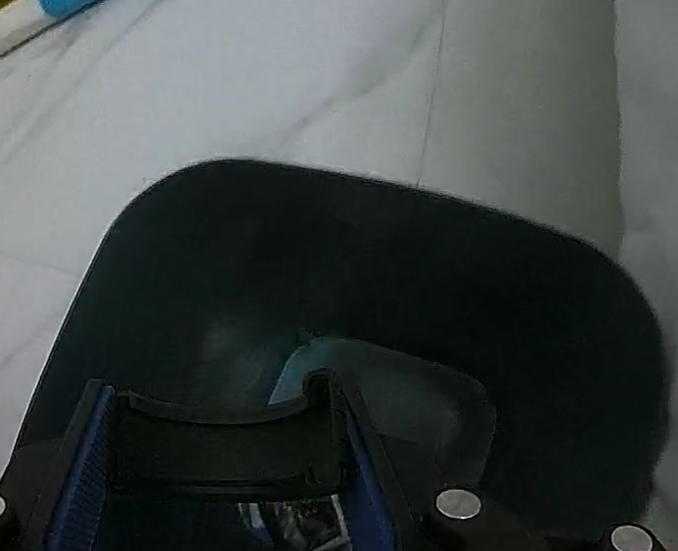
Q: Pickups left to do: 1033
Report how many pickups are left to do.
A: 1033 pickups
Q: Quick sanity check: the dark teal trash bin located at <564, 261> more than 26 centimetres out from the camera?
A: no
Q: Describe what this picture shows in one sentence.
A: A black and blue gripper is held over a large dark container with rounded corners, which stands on a pale, veined floor.
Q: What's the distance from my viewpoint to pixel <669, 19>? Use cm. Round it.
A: 22 centimetres
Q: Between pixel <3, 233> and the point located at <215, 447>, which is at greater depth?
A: pixel <3, 233>
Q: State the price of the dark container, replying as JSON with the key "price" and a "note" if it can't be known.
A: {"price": null, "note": "The photo can't show what the container cost."}
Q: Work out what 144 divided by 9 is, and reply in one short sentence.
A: 144 divided by 9 is 16.
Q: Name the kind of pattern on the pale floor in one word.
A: Marbled
